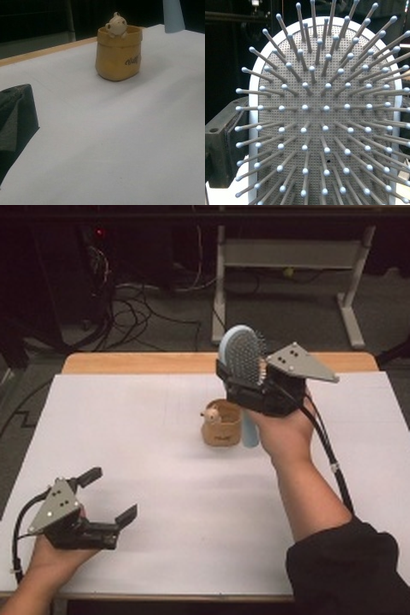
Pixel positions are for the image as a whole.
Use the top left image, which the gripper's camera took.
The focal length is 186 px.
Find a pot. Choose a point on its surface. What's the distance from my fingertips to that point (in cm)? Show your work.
Where the fingertips would meet: at (127, 94), depth ≈ 10.8 cm
Pot: at (118, 53), depth ≈ 42.5 cm
Forward = object depth - fingertip depth = 42.5 - 10.8 = 31.7 cm
Right of the fingertips ≈ -0.8 cm
Down from the fingertips ≈ -10.8 cm
Straight-line distance = sqrt(forward^2 + right^2 + down^2) = sqrt(31.7^2 + (-0.8)^2 + (-10.8)^2) = 33.5 cm
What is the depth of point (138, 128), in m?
0.307
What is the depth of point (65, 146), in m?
0.271
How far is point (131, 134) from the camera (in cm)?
29.5
